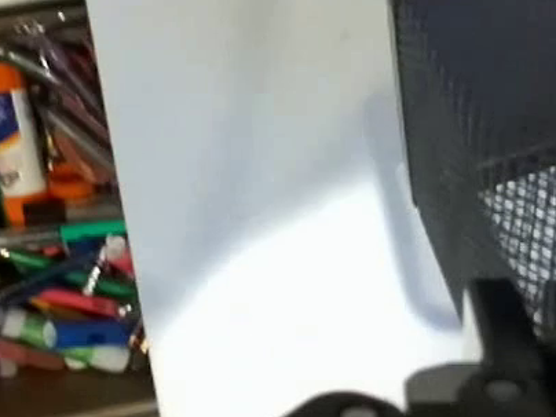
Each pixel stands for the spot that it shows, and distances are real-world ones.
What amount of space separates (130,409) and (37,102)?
0.202 meters

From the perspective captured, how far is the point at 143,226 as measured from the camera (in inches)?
11.87

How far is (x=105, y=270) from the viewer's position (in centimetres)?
64.5

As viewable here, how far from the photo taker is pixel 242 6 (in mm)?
294

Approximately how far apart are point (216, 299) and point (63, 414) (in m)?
0.366

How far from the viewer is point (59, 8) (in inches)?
23.88

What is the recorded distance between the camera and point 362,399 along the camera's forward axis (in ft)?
0.399

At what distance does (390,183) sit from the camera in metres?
0.303

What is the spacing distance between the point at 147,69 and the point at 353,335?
3.95 inches

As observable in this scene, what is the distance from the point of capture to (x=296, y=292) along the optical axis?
307 mm

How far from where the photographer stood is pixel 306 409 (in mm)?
123

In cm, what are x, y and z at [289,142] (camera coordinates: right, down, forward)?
(0.4, -1.9, 30.0)

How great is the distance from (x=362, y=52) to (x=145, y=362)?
402mm

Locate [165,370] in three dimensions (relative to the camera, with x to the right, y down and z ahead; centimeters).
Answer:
(-3.4, 5.0, 30.8)

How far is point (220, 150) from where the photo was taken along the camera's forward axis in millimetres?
299

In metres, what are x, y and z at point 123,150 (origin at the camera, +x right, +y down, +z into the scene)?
(-0.045, -0.017, 0.298)

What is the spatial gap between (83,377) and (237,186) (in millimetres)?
391
